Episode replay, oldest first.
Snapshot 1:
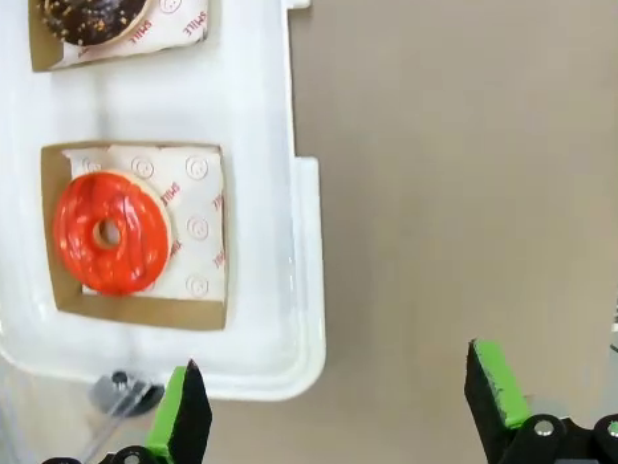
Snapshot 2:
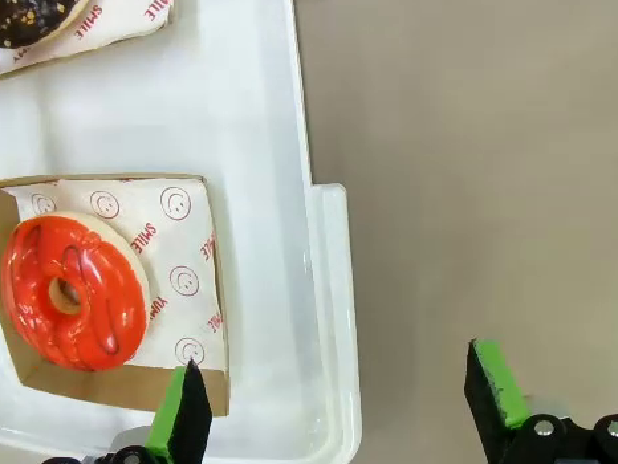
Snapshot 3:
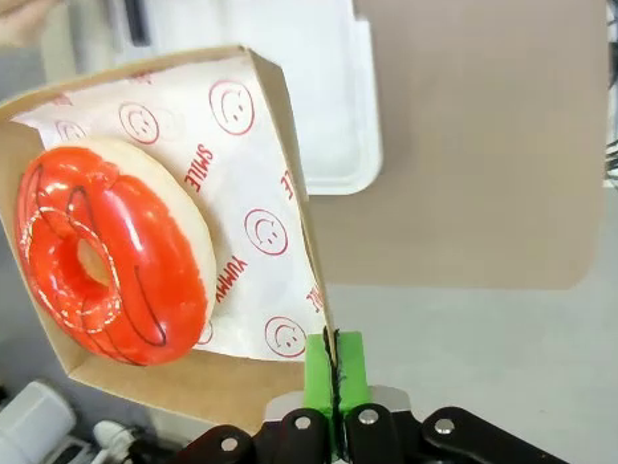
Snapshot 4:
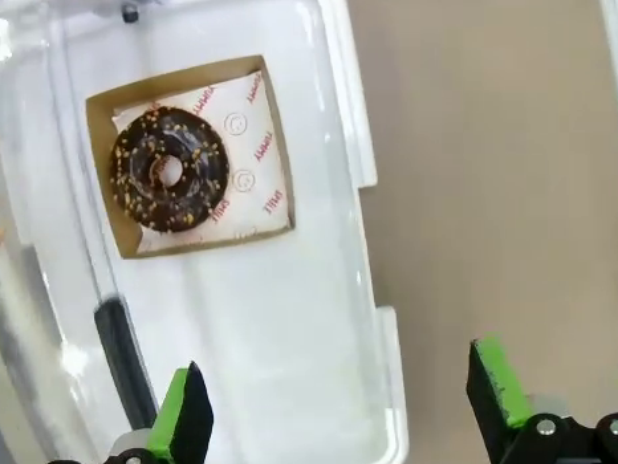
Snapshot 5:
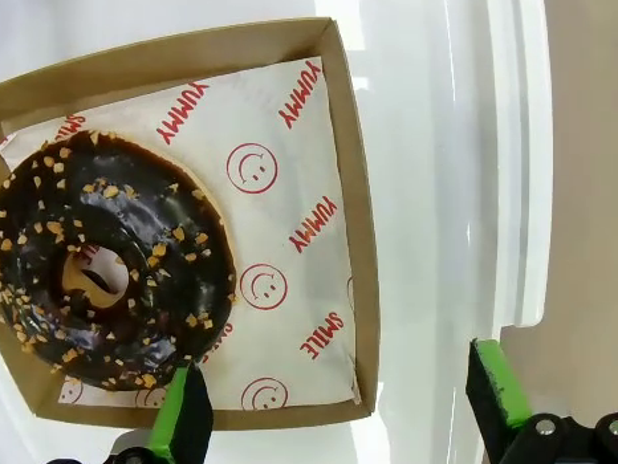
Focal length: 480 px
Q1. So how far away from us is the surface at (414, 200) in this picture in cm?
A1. ~16.4 centimeters

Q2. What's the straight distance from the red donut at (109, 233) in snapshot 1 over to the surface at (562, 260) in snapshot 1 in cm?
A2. ~34.6 centimeters

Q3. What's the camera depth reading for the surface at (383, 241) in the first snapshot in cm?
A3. ~34.5 centimeters

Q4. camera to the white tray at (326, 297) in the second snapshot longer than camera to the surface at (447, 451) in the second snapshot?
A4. no

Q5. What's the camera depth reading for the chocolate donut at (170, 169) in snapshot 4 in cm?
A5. ~34.9 centimeters

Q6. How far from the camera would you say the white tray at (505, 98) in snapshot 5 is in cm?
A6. ~13.9 centimeters

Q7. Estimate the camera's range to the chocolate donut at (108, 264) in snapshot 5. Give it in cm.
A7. ~15.8 centimeters

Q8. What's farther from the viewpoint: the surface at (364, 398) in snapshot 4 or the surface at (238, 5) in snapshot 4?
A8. the surface at (364, 398) in snapshot 4

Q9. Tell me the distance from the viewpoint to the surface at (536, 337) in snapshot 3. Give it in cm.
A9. ~138.3 centimeters

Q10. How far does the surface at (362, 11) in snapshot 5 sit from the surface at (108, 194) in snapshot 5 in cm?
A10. ~9.9 centimeters

